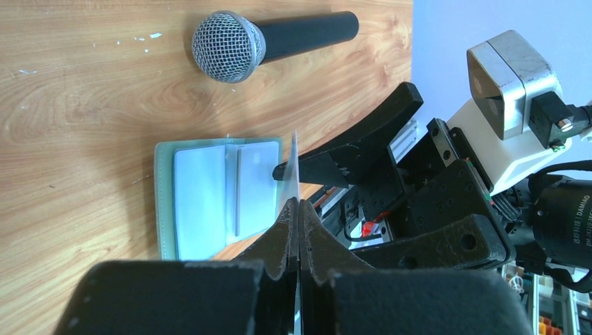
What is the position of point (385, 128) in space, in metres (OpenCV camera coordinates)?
(0.058, -0.030, 0.211)

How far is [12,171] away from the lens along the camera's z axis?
0.160 m

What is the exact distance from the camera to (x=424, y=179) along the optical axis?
21.6 cm

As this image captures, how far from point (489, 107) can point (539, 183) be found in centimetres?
11.9

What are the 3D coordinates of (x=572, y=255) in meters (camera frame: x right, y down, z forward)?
(0.164, 0.051, 0.181)

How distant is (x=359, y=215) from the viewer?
0.528 metres

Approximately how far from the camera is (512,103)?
0.464 ft

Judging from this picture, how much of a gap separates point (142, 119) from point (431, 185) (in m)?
0.199

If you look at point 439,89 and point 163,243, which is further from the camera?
point 439,89

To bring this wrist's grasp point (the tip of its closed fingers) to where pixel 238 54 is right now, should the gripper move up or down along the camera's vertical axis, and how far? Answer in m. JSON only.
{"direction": "up", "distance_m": 0.099}

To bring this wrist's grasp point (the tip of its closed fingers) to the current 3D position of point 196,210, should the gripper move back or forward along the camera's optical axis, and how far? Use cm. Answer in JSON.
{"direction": "forward", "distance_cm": 8.6}

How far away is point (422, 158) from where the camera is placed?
0.714ft

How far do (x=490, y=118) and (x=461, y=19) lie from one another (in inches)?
22.79

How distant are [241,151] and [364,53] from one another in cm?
30.1

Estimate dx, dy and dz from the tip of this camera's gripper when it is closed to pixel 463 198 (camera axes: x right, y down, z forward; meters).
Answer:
(0.091, -0.002, 0.016)

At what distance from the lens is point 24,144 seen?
0.531 ft

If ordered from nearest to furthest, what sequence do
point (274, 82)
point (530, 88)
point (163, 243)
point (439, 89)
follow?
point (530, 88) → point (163, 243) → point (274, 82) → point (439, 89)

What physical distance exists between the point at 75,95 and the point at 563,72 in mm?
751

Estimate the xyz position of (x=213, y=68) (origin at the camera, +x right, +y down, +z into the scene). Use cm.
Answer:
(-6.3, -7.3, 21.5)

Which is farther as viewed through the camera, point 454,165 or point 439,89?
point 439,89

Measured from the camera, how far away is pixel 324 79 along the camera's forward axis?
0.393 metres

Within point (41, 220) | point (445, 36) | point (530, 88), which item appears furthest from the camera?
point (445, 36)

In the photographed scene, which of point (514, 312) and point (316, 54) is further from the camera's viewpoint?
point (316, 54)

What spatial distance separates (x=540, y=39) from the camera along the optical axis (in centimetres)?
56.1

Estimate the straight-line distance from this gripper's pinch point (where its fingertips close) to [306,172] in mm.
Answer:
92

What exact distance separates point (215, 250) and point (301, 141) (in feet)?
0.552

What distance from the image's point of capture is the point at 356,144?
0.221m
